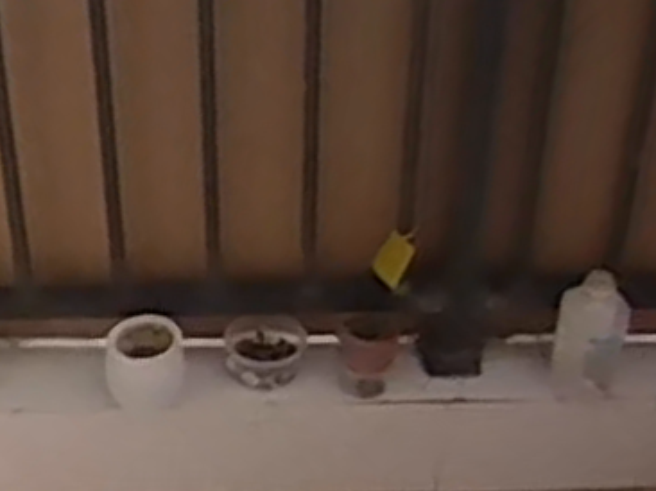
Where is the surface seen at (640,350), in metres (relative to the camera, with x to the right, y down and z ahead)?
(0.437, 0.146, 1.872)

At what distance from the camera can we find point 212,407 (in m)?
1.816

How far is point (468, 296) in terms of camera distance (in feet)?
6.045

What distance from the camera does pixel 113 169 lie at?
5.619 ft

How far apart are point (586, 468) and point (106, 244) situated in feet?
2.469

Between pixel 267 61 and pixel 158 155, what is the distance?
205 mm

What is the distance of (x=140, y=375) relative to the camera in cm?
178.8

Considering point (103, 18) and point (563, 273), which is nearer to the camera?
point (103, 18)

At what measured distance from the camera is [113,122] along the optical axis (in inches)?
66.32

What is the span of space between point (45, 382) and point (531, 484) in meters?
0.708

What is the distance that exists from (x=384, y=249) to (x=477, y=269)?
0.526 feet

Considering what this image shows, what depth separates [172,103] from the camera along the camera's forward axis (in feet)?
5.509

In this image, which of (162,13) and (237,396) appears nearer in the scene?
(162,13)

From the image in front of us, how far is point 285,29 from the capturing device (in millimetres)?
1633

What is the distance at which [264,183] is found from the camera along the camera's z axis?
172.6 cm

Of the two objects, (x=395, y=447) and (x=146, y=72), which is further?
(x=395, y=447)

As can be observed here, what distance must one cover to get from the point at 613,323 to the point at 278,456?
50.5cm

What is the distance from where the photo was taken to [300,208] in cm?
174.7

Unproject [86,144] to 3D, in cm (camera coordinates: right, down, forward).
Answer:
(-31.6, -13.3, 169.7)

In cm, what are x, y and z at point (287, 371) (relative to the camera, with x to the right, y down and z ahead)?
(-5.6, 17.4, 181.5)

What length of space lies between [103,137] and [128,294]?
247mm
